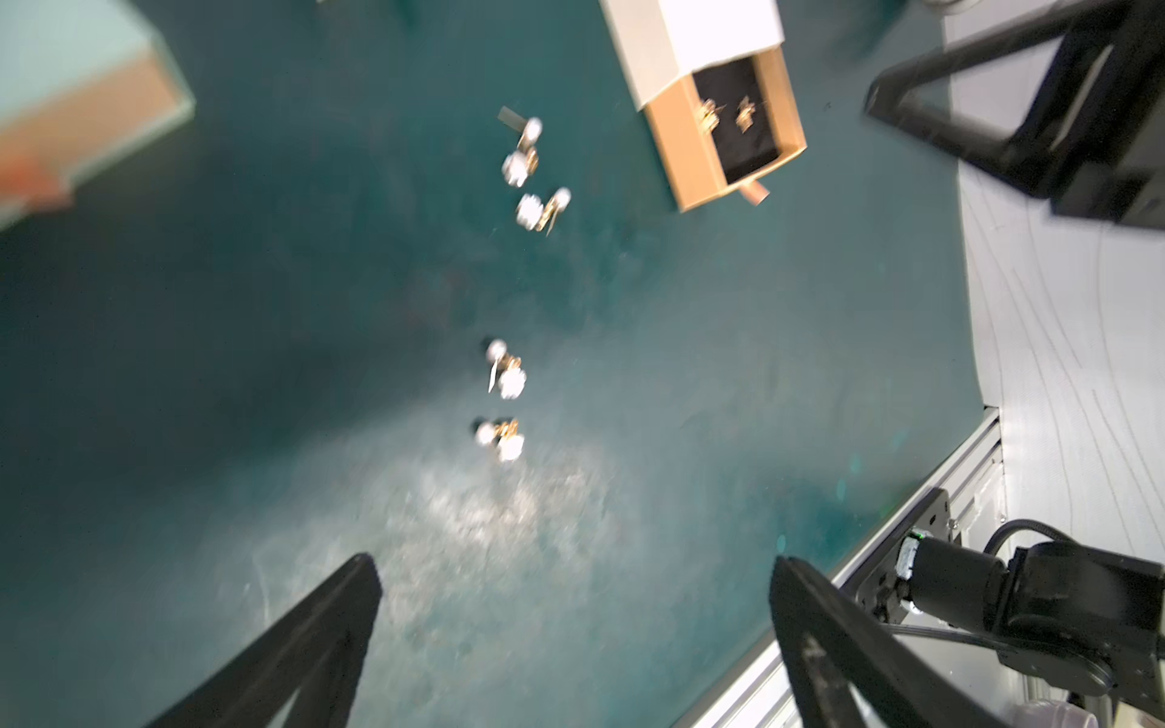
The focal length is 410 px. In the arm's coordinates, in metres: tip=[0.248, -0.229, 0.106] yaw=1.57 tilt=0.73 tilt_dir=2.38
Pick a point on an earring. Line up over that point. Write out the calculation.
Earring: pixel (511, 380)
Where the gripper would land: (464, 489)
Error right in the picture ≈ 0.020 m
Error up in the picture ≈ 0.043 m
Picture right, in the arm's axes = (cos(yaw), sin(yaw)) = (cos(1.57), sin(1.57)) = (0.001, 1.000)
Picture up, in the arm's axes = (-sin(yaw), cos(yaw)) = (-1.000, 0.001)
Move = error right × picture right + error up × picture up = 0.020 × (0.001, 1.000) + 0.043 × (-1.000, 0.001) = (-0.043, 0.020) m
New position = tip + move = (0.248, -0.229) + (-0.043, 0.020) = (0.205, -0.209) m
Distance to move = √((-0.043)² + 0.020²) = 0.047 m
Already lined up (within 0.02 m)? 0.047 ≥ 0.02, so no
